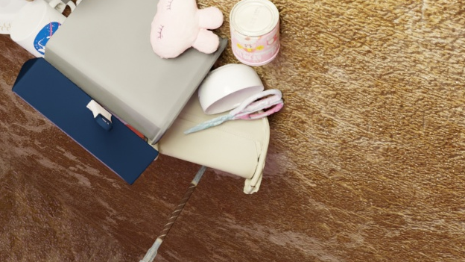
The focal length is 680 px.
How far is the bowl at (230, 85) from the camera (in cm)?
109.8
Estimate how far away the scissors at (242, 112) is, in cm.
112.2
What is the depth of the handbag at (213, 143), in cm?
119.7
